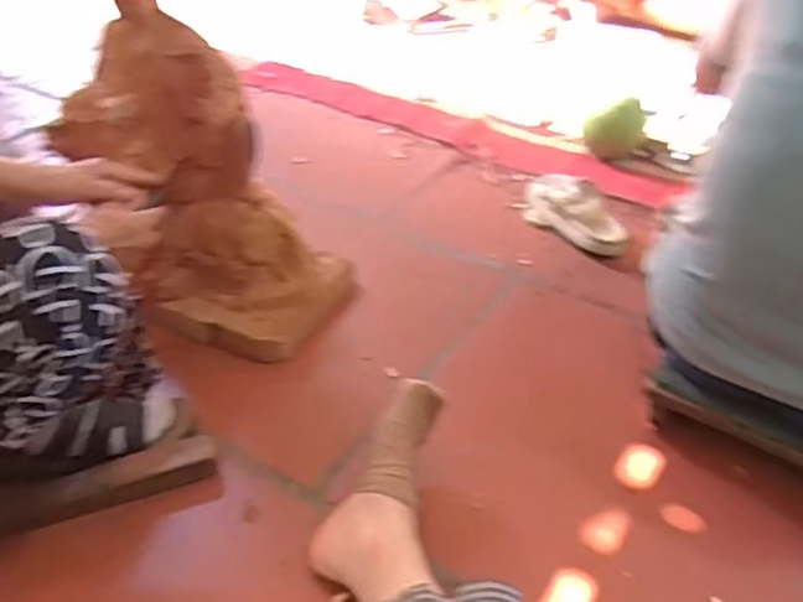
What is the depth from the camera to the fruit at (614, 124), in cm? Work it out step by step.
Opposite edges: (582, 128), (644, 128)
Real size across the line of sight ≈ 11.9 cm
Apparent size = 644 - 582 = 62 px
Focal length ≈ 770 px
Distance from the camera = focal length × real size / apparent size = 770 × 11.9 / 62 = 147.8 cm
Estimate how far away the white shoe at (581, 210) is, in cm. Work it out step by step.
Opposite edges: (526, 185), (628, 237)
Real size across the line of sight ≈ 19.4 cm
Apparent size = √((628 - 526)² + (237 - 185)²) = 114 px
Distance from the camera = focal length × real size / apparent size = 770 × 19.4 / 114 = 131.0 cm
